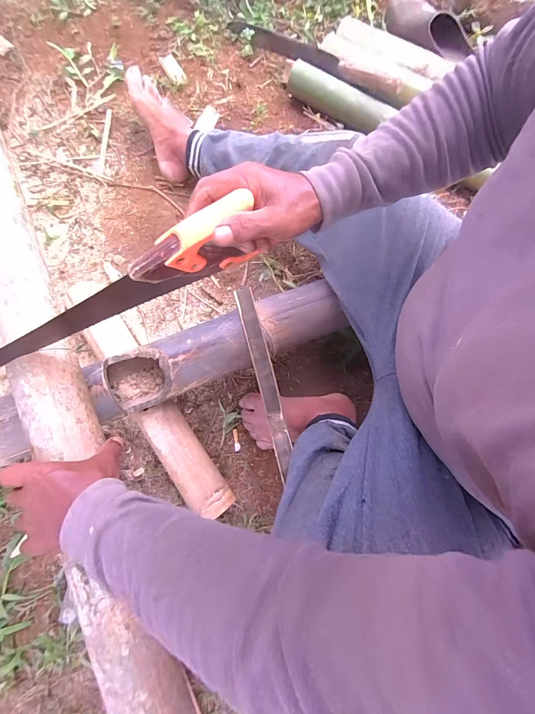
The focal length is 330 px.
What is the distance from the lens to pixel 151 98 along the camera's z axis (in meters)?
0.661

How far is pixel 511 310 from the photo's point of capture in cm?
18.3

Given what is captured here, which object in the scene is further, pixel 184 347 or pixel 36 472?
pixel 184 347

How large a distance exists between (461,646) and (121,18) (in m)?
1.278

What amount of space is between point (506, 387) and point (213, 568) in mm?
214

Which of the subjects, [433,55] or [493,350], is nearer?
[493,350]

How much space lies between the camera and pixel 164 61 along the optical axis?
767mm

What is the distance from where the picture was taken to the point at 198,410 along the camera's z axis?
2.100 ft

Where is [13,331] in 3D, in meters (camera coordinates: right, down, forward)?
(-0.313, -0.035, 0.404)

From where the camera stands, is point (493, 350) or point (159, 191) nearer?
point (493, 350)

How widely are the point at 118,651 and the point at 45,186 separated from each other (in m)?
0.856

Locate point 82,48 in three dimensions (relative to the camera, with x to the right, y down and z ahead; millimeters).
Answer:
(-463, -775, 777)

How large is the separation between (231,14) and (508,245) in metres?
1.039

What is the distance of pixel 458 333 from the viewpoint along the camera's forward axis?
0.760 feet

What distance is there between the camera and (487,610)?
12.5 centimetres

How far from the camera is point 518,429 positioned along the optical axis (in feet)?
0.506

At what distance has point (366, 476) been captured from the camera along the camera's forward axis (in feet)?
1.126

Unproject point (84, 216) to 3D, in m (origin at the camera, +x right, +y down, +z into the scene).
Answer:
(-0.407, -0.318, 0.715)

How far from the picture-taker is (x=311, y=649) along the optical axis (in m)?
0.160

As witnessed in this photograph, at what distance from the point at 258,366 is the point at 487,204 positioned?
0.354 meters

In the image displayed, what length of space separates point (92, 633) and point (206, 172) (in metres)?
0.702

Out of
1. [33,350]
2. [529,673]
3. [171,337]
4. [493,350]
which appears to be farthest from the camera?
[171,337]

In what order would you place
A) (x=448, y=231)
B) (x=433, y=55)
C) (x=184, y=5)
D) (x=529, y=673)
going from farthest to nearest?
(x=184, y=5) > (x=433, y=55) > (x=448, y=231) > (x=529, y=673)
